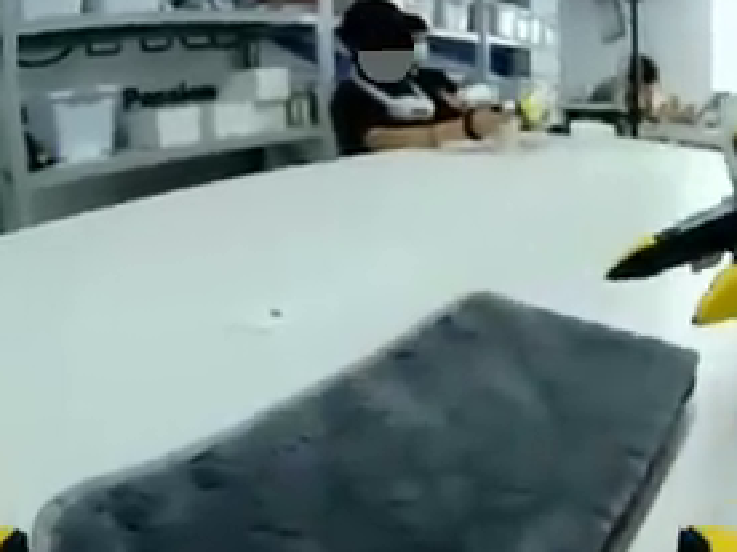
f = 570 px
Give me the range from the camera to the point at (x=300, y=78). Measure in feet. Leave out the unit.
8.9
What distance separates the point at (x=506, y=169) from the camera? Measure in feet. Leave out the unit.
3.9
For this image, determine the depth of the point at (x=81, y=193). Measure in feet. Leave out the unit.
7.8
Guess how far the point at (x=716, y=473) is from the lens. Measure in feet. Leave out the unit.
0.8
closest to cam between the point at (x=148, y=494) and the point at (x=204, y=41)?
point at (x=148, y=494)
From the camera, how far is the point at (x=94, y=132)? Measure in feet. Leave out the unit.
6.6
